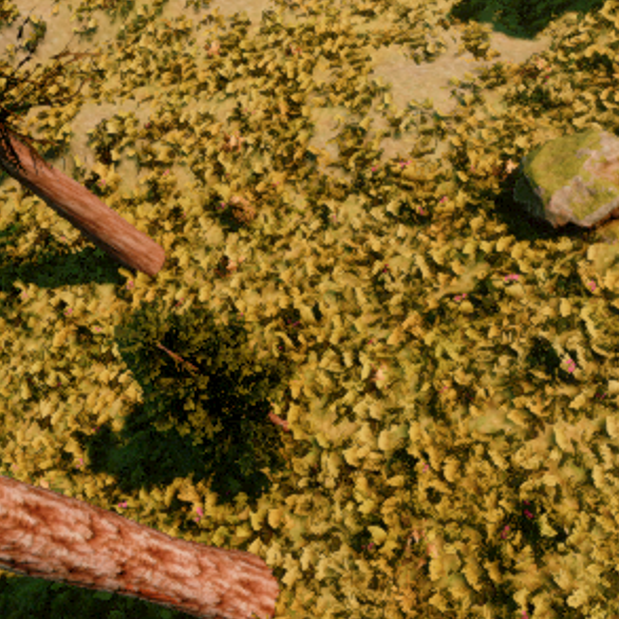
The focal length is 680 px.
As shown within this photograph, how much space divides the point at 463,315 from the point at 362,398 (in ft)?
6.39

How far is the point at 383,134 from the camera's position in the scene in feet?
41.8

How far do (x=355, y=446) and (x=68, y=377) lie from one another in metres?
5.40

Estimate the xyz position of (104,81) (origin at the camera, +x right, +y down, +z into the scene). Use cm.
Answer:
(-485, -537, 1529)

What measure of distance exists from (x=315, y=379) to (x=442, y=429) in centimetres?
209

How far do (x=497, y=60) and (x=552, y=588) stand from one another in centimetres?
1020

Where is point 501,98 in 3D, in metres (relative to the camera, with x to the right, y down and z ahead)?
(3.55, -4.00, 13.02)

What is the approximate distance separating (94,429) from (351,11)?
10.8m

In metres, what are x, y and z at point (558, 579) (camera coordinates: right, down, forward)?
(2.72, 2.99, 7.93)

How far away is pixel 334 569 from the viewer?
8779 millimetres

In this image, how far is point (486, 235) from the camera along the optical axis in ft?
36.6

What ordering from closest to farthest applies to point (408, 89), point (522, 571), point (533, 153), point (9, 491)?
point (9, 491) < point (522, 571) < point (533, 153) < point (408, 89)

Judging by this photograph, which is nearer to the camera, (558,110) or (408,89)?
(558,110)

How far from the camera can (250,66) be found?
1451 centimetres

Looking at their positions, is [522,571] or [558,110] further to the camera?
[558,110]

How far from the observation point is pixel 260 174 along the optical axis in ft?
42.4

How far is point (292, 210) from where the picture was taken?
12.4m

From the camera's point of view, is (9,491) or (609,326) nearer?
(9,491)

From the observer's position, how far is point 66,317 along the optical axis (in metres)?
12.2

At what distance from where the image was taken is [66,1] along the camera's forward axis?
1623 cm

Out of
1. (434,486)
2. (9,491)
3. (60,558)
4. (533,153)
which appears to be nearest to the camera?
(9,491)

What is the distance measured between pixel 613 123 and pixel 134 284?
871 centimetres
